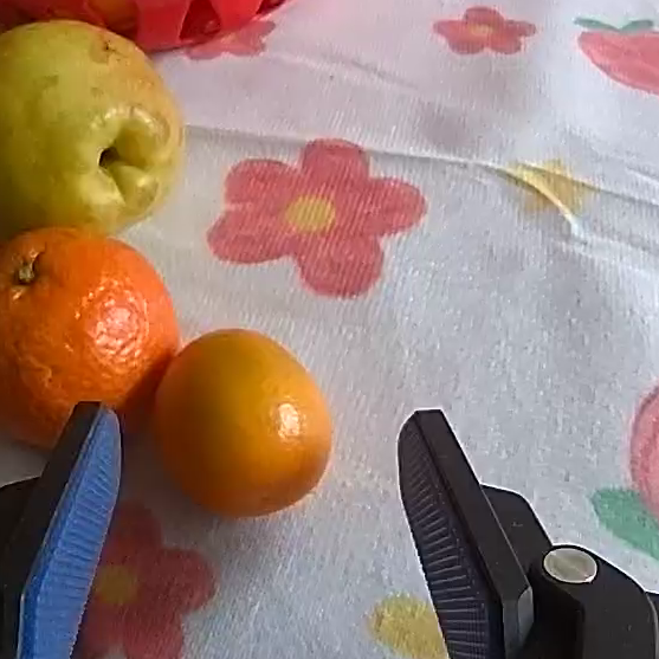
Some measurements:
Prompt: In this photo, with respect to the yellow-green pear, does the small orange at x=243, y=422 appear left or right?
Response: Right.

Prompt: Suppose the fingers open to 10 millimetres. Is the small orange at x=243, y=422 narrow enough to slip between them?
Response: Nope.

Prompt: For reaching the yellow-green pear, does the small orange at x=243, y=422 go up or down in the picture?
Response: Up.

